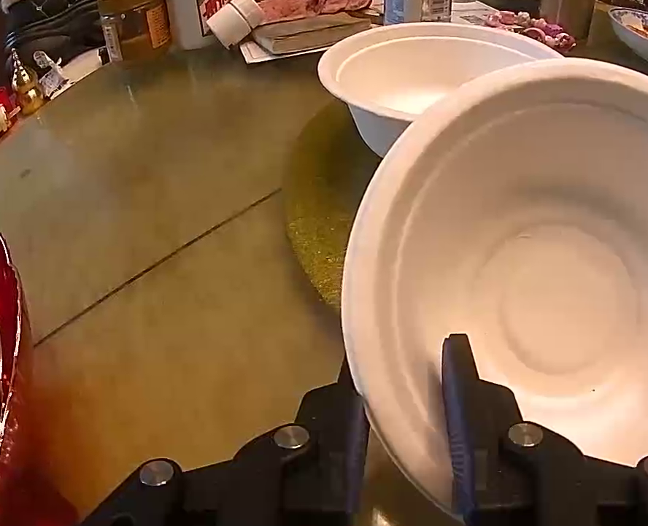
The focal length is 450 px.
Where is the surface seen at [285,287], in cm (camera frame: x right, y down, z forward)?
(-2.0, 1.3, 23.8)

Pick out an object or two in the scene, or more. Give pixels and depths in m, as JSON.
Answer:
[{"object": "desk", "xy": [136, 208], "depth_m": 0.295}]

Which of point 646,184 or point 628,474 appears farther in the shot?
point 646,184

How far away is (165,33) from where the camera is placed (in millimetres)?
409

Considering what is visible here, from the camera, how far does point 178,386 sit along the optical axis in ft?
0.673

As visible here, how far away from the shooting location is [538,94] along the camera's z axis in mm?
109

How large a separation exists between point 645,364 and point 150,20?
481 millimetres

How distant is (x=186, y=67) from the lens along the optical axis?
1.425 feet

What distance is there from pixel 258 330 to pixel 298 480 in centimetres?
14.9

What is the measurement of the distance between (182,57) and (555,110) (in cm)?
44.3

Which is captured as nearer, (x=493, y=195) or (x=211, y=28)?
(x=493, y=195)

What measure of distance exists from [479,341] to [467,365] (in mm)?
36

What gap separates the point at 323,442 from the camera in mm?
84

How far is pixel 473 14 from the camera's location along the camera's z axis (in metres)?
0.448

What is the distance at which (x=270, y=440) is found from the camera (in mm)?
82

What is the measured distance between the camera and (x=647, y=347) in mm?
122

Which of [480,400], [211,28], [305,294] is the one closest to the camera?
[480,400]

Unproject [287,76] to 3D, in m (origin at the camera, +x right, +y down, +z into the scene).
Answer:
(-0.038, -0.171, 0.393)
